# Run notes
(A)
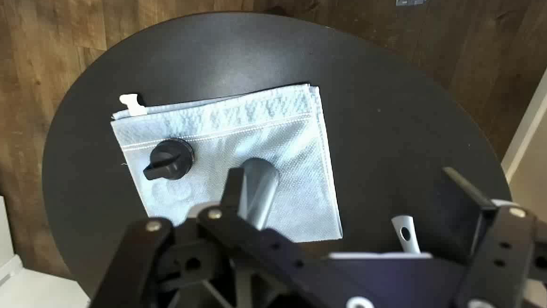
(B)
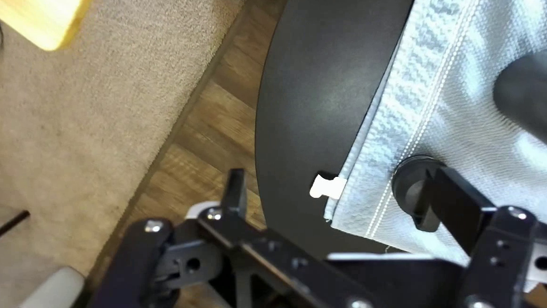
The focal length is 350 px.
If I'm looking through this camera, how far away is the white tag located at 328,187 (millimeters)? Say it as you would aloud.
Four hundred eighty-seven millimetres.
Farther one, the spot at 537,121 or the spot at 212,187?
The spot at 212,187.
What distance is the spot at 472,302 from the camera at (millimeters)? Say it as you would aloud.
Seventy-one millimetres.
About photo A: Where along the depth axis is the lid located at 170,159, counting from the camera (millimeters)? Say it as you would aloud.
Five hundred eighty millimetres.
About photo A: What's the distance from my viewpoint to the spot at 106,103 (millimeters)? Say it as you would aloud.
Six hundred fifty-three millimetres.
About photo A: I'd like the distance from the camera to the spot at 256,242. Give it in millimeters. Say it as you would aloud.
Ninety-four millimetres.
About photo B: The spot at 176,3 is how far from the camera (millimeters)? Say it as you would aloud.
One thousand one hundred thirty millimetres.
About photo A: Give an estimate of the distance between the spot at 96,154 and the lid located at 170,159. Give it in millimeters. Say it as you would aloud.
Two hundred twenty-eight millimetres.
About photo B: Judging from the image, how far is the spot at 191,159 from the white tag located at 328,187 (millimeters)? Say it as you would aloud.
Nine hundred fifty-three millimetres.
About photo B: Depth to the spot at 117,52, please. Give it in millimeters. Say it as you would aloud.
One thousand two hundred thirty-three millimetres.
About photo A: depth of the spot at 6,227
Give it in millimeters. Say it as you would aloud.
One thousand nine hundred ten millimetres.
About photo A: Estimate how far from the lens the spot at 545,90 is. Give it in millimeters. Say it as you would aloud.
One thousand fifty millimetres.
